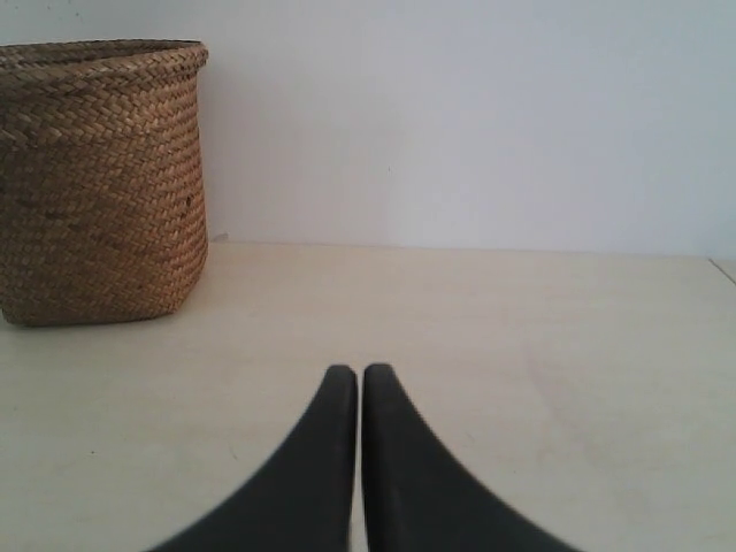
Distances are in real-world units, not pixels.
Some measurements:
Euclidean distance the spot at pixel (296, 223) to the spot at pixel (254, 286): 0.120 m
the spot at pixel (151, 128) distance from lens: 0.484 m
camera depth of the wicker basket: 0.473 m
